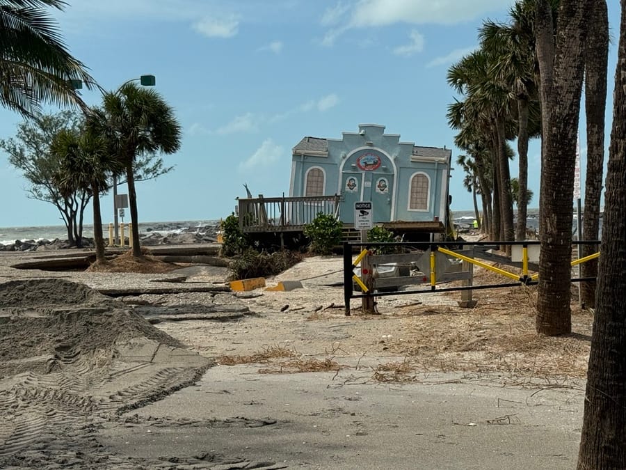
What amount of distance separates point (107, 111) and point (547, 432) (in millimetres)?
27909

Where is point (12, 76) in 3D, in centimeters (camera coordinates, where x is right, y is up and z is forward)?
(-641, 339, 1608)

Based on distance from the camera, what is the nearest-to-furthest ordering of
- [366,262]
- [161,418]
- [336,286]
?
[161,418], [366,262], [336,286]

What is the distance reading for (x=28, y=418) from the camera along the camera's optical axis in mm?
6363

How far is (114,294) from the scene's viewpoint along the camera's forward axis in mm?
17312

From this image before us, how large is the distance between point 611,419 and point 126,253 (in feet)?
101

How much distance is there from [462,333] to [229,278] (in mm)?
13709

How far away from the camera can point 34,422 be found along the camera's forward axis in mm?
6188

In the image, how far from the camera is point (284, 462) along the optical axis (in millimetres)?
5137

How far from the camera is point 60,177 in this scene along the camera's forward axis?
30.2 metres

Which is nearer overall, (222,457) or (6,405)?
(222,457)

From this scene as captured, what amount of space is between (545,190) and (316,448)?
5642 millimetres

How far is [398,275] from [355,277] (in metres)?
2.34

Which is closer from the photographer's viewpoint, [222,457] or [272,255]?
[222,457]

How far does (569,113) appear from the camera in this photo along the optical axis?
9461mm

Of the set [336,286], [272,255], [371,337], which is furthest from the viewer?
[272,255]

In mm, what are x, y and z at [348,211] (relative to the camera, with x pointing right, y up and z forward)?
(1580, 1043, 33188)

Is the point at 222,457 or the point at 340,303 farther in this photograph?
the point at 340,303

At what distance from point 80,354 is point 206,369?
1.75 metres

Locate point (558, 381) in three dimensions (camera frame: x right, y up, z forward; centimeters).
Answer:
(249, -149, 763)

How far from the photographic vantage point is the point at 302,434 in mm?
5859

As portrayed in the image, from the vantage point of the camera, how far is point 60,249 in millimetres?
46469

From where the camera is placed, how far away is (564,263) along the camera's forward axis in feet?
32.5
